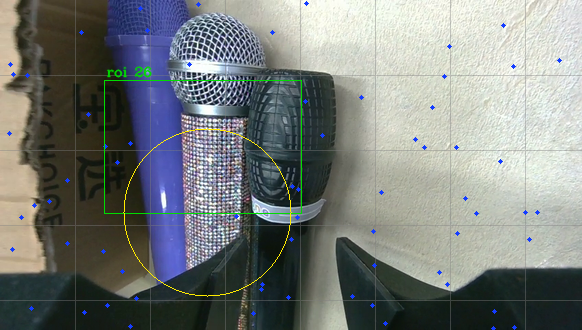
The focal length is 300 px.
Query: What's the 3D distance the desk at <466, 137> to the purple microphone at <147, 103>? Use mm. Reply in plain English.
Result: I'd say 163 mm.
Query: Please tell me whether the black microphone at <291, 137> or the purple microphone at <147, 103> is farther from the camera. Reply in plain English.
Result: The purple microphone sits farther back.
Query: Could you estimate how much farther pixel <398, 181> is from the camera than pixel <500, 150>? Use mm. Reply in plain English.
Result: It's 22 mm farther away.
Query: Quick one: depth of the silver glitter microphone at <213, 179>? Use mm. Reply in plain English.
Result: The silver glitter microphone at <213, 179> sits about 153 mm away.
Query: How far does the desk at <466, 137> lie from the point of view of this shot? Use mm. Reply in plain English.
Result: The desk at <466, 137> sits about 137 mm away.
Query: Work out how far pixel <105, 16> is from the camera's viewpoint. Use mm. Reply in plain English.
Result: The camera is 170 mm from pixel <105, 16>.
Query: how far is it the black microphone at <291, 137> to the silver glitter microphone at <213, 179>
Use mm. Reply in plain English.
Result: My estimate is 51 mm.
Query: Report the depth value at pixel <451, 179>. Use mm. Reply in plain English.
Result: It's roughly 143 mm from the lens.
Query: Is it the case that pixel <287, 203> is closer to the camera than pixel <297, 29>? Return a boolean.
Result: true
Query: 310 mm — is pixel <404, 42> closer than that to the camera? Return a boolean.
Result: true
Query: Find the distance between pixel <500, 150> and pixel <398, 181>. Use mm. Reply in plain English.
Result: ~47 mm
